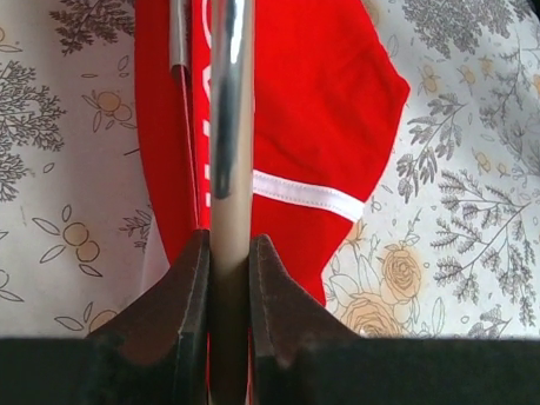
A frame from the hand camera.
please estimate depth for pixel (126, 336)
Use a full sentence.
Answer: The camera is separated from pixel (126, 336) by 8cm.
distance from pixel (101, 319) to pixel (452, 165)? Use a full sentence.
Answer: Pixel (101, 319) and pixel (452, 165) are 24cm apart.
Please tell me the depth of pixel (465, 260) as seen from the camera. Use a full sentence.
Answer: The range from the camera to pixel (465, 260) is 30cm.
